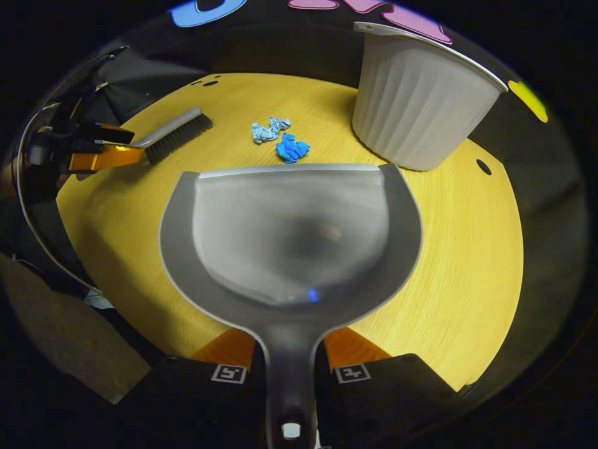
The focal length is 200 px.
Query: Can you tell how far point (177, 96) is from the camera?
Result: roughly 438 mm
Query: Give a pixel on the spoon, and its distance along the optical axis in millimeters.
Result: I can't find the spoon in this picture.
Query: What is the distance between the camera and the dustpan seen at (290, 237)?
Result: roughly 174 mm
